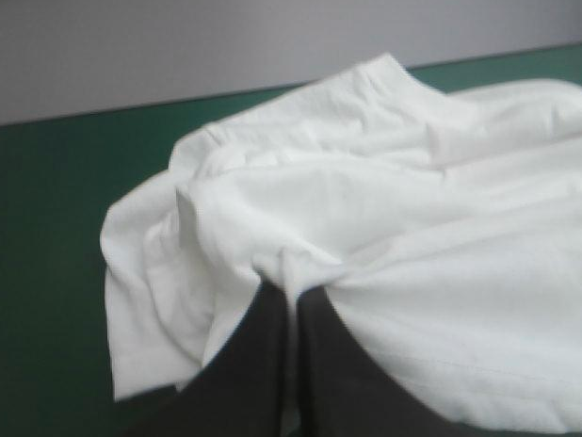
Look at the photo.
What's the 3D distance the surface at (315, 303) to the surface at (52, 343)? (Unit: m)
0.214
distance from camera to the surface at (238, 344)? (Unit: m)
0.087
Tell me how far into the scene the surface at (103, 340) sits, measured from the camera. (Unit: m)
0.260
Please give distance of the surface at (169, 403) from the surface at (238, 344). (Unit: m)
0.020
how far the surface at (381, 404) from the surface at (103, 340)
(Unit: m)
0.227
